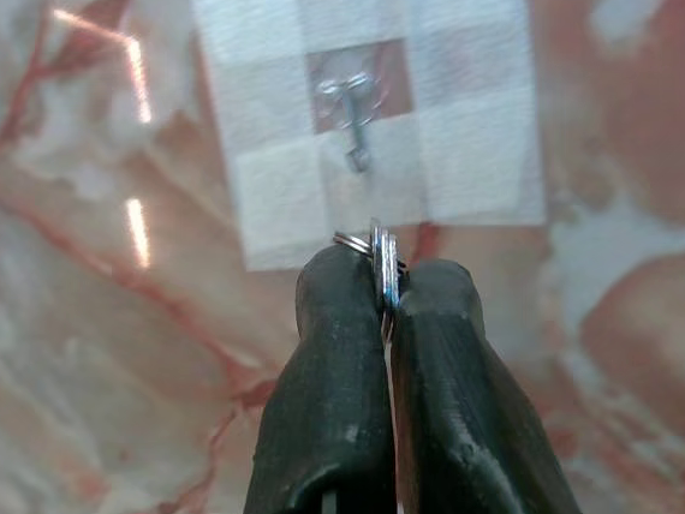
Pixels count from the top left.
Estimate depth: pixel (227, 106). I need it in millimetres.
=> 152 mm
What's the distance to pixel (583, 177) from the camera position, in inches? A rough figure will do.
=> 5 in
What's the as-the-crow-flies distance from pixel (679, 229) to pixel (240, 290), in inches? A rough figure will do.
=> 5 in
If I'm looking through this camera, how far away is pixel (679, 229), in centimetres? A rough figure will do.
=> 13 cm
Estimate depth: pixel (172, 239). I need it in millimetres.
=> 172 mm
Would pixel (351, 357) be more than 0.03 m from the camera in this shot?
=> yes
